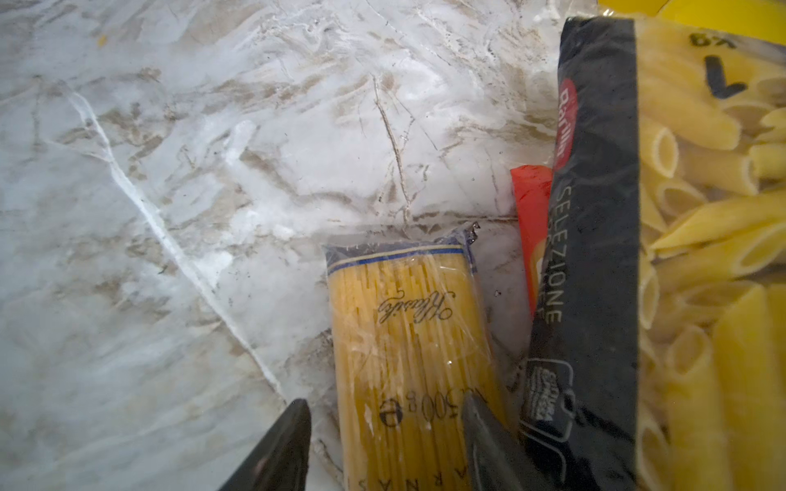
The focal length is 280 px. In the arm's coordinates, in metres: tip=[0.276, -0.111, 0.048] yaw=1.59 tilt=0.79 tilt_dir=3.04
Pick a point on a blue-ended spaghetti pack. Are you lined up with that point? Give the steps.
Blue-ended spaghetti pack: pixel (408, 340)
Spot straight below the gripper: (381, 411)
Offset right in the picture ≈ 0.010 m
Offset up in the picture ≈ 0.025 m
Picture right, in the arm's axes = (cos(yaw), sin(yaw)) = (cos(1.59), sin(1.59)) = (-0.019, 1.000)
Picture up, in the arm's axes = (-sin(yaw), cos(yaw)) = (-1.000, -0.019)
Move = offset right × picture right + offset up × picture up = 0.010 × (-0.019, 1.000) + 0.025 × (-1.000, -0.019) = (-0.025, 0.010) m
Target = tip + move = (0.276, -0.111) + (-0.025, 0.010) = (0.251, -0.101) m
Length of the move = √((-0.025)² + 0.010²) = 0.027 m
Lined up (within 0.02 m)? 0.027 ≥ 0.02, so no
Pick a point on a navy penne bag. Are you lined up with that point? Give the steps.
Navy penne bag: pixel (596, 213)
Spot straight below the gripper: (381, 411)
Offset right in the picture ≈ 0.069 m
Offset up in the picture ≈ 0.063 m
Picture right, in the arm's axes = (cos(yaw), sin(yaw)) = (cos(1.59), sin(1.59)) = (-0.019, 1.000)
Picture up, in the arm's axes = (-sin(yaw), cos(yaw)) = (-1.000, -0.019)
Move = offset right × picture right + offset up × picture up = 0.069 × (-0.019, 1.000) + 0.063 × (-1.000, -0.019) = (-0.064, 0.068) m
Target = tip + move = (0.276, -0.111) + (-0.064, 0.068) = (0.212, -0.043) m
Length of the move = √((-0.064)² + 0.068²) = 0.093 m
Lined up (within 0.02 m)? 0.093 ≥ 0.02, so no
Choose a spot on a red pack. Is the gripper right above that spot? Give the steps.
Red pack: pixel (531, 221)
Spot straight below the gripper: (381, 411)
Offset right in the picture ≈ 0.085 m
Offset up in the picture ≈ 0.084 m
Picture right, in the arm's axes = (cos(yaw), sin(yaw)) = (cos(1.59), sin(1.59)) = (-0.019, 1.000)
Picture up, in the arm's axes = (-sin(yaw), cos(yaw)) = (-1.000, -0.019)
Move = offset right × picture right + offset up × picture up = 0.085 × (-0.019, 1.000) + 0.084 × (-1.000, -0.019) = (-0.086, 0.083) m
Target = tip + move = (0.276, -0.111) + (-0.086, 0.083) = (0.190, -0.028) m
Length of the move = √((-0.086)² + 0.083²) = 0.120 m
Lined up (within 0.02 m)? 0.120 ≥ 0.02, so no
